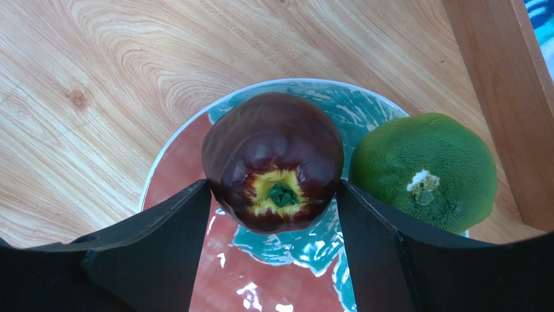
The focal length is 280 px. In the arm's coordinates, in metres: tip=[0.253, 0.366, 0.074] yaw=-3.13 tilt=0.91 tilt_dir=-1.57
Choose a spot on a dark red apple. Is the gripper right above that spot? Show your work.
Dark red apple: at (273, 166)
Going straight down, the gripper lands at: (272, 187)
Offset right in the picture ~ 0.000 m
Offset up in the picture ~ 0.011 m
Picture right, in the arm's axes = (cos(yaw), sin(yaw)) = (cos(-3.13), sin(-3.13)) = (-1.000, -0.012)
Picture up, in the arm's axes = (-sin(yaw), cos(yaw)) = (0.012, -1.000)
Move = offset right * picture right + offset up * picture up = 0.000 * (-1.000, -0.012) + 0.011 * (0.012, -1.000) = (0.000, -0.011) m
Target = tip + move = (0.253, 0.366) + (0.000, -0.011) = (0.253, 0.355) m
Distance to move = sqrt(0.000**2 + (-0.011)**2) = 0.011 m
Lined up (within 0.02 m)? 0.011 < 0.02, so yes
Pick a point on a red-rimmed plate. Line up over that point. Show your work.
Red-rimmed plate: at (260, 279)
Going straight down, the gripper lands at: (272, 187)
Offset right in the picture ~ -0.009 m
Offset up in the picture ~ -0.070 m
Picture right, in the arm's axes = (cos(yaw), sin(yaw)) = (cos(-3.13), sin(-3.13)) = (-1.000, -0.012)
Picture up, in the arm's axes = (-sin(yaw), cos(yaw)) = (0.012, -1.000)
Move = offset right * picture right + offset up * picture up = -0.009 * (-1.000, -0.012) + (-0.070) * (0.012, -1.000) = (0.008, 0.070) m
Target = tip + move = (0.253, 0.366) + (0.008, 0.070) = (0.261, 0.436) m
Distance to move = sqrt(0.008**2 + 0.070**2) = 0.070 m
Lined up before the move (within 0.02 m)? 0.070 >= 0.02, so no
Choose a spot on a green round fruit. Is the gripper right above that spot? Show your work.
Green round fruit: at (424, 170)
Going straight down, the gripper lands at: (272, 187)
Offset right in the picture ~ 0.072 m
Offset up in the picture ~ 0.008 m
Picture right, in the arm's axes = (cos(yaw), sin(yaw)) = (cos(-3.13), sin(-3.13)) = (-1.000, -0.012)
Picture up, in the arm's axes = (-sin(yaw), cos(yaw)) = (0.012, -1.000)
Move = offset right * picture right + offset up * picture up = 0.072 * (-1.000, -0.012) + 0.008 * (0.012, -1.000) = (-0.072, -0.009) m
Target = tip + move = (0.253, 0.366) + (-0.072, -0.009) = (0.181, 0.357) m
Distance to move = sqrt((-0.072)**2 + (-0.009)**2) = 0.073 m
Lined up (within 0.02 m)? 0.073 >= 0.02, so no
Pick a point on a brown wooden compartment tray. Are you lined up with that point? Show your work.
Brown wooden compartment tray: at (500, 91)
Going straight down, the gripper lands at: (272, 187)
Offset right in the picture ~ 0.154 m
Offset up in the picture ~ 0.060 m
Picture right, in the arm's axes = (cos(yaw), sin(yaw)) = (cos(-3.13), sin(-3.13)) = (-1.000, -0.012)
Picture up, in the arm's axes = (-sin(yaw), cos(yaw)) = (0.012, -1.000)
Move = offset right * picture right + offset up * picture up = 0.154 * (-1.000, -0.012) + 0.060 * (0.012, -1.000) = (-0.153, -0.062) m
Target = tip + move = (0.253, 0.366) + (-0.153, -0.062) = (0.100, 0.304) m
Distance to move = sqrt((-0.153)**2 + (-0.062)**2) = 0.165 m
Lined up (within 0.02 m)? 0.165 >= 0.02, so no
